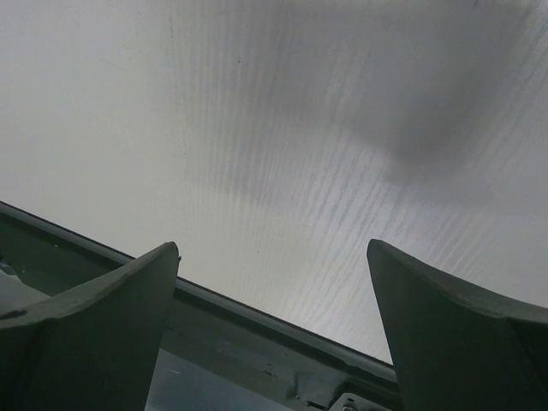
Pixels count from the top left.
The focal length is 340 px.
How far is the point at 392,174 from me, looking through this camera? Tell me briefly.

Maybe 6.0 inches.

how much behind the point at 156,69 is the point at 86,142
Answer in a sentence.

I'd say 2.1 inches.

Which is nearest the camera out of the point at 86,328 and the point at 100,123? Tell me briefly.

Looks like the point at 86,328.

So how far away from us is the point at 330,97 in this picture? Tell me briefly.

Estimated at 5.5 inches.

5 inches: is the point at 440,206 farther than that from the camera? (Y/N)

Y

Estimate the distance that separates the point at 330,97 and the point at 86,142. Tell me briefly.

6.5 inches

